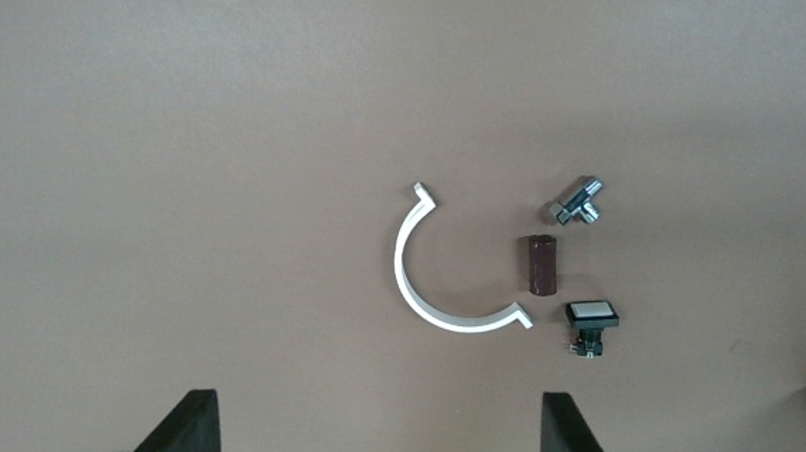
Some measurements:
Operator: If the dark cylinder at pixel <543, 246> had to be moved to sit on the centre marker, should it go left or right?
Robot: Left
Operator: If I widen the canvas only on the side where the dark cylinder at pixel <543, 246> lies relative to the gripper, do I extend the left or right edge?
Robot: Right
